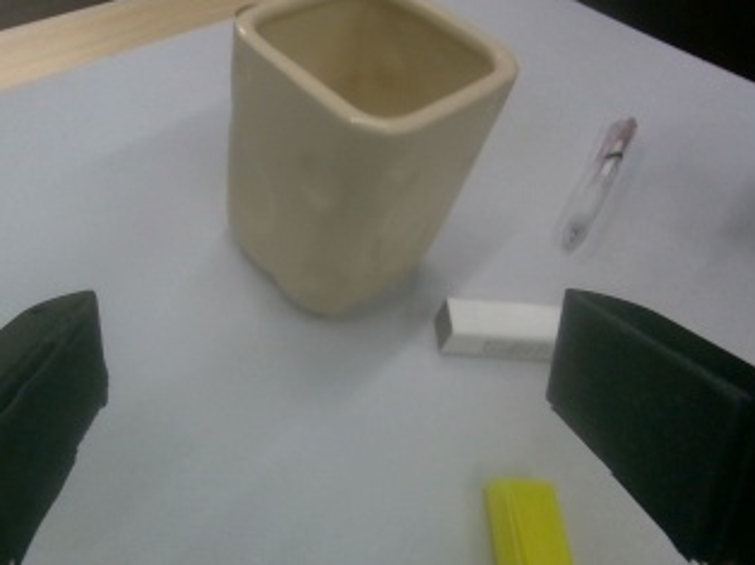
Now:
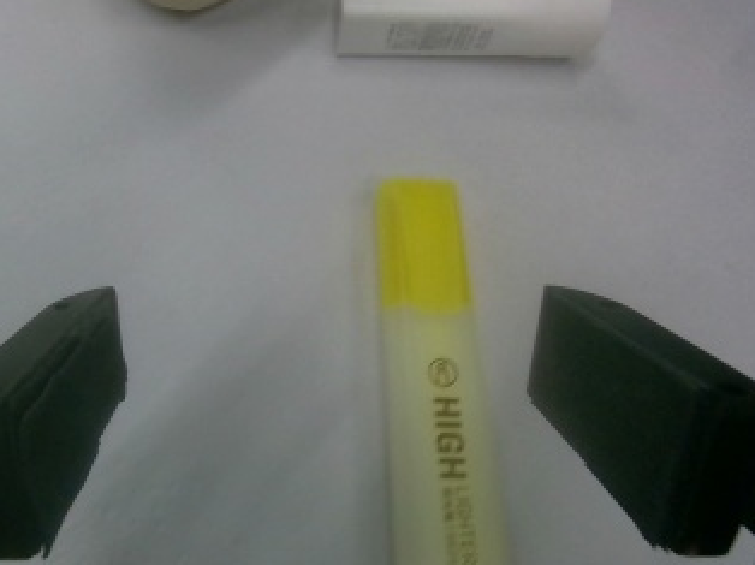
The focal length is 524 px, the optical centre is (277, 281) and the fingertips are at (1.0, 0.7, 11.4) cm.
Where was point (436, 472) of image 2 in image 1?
out of view
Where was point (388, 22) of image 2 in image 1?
[485, 339]
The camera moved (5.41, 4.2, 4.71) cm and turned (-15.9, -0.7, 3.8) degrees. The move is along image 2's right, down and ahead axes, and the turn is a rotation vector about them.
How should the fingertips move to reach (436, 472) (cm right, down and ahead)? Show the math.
In image 1: out of view, so can't triangulate
Depth by eye ≈ 12.4 cm
Right of the camera = (x - centre x) × depth / focal length = (436 - 277) × 12.4 / 524 = 3.8 cm
Down from the camera = (y - centre y) × depth / focal length = (472 - 281) × 12.4 / 524 = 4.5 cm
From the fingertips = (right, down, depth) - fingertips = (3.8, 4.5, 12.4) - (1.0, 0.7, 11.4) = (2.8, 3.8, 1.0) cm
If I closed now, would that point be between the fingertips? no
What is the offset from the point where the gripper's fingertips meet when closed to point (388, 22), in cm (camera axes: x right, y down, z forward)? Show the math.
In image 1: (485, 339)
Lens distortion: small
Without the rotation = (485, 339) rotated by (15.9, 0.7, -3.8) degrees = (494, 178)
Parallax in y = 178 - 22 = 156 px
Pixels from centre = 178 - 281 = -103 px
Depth = (focal length × move down - pixels from centre × move ahead) / parallax = (524 × 4.2 - (-103) × 4.71) / 156 = (2200.8 - (-485.13)) / 156 = 2685.93 / 156 = 17.2 cm
Right of the camera = (x - centre x) × depth / focal length = (388 - 277) × 17.2 / 524 = 3.6 cm
Down from the camera = (y - centre y) × depth / focal length = (22 - 281) × 17.2 / 524 = -8.5 cm
From the fingertips = (right, down, depth) - fingertips = (3.6, -8.5, 17.2) - (1.0, 0.7, 11.4) = (2.6, -9.2, 5.8) cm
If I closed now, would that point be between the fingertips? no
